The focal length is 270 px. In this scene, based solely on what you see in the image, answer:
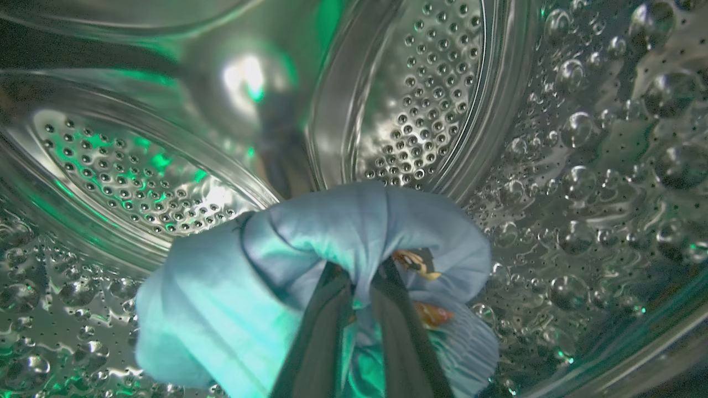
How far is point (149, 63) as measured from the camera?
20.4cm

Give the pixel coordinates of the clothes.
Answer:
(222, 298)
